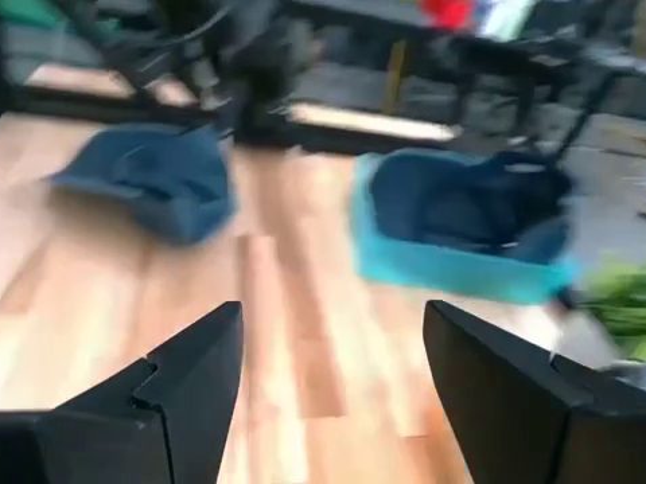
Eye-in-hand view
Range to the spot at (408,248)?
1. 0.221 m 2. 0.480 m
2. 0.480 m
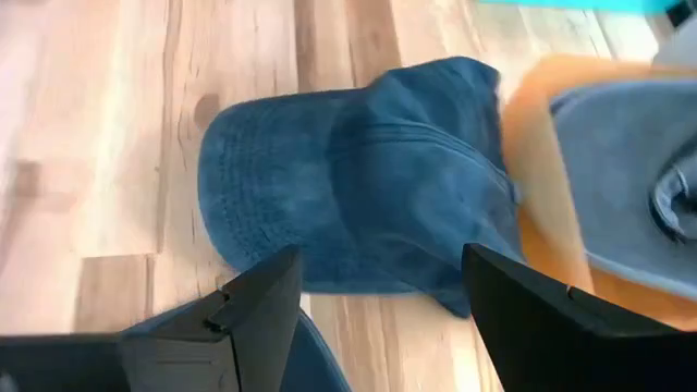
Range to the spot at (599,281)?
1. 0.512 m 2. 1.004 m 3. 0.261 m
3. 0.261 m
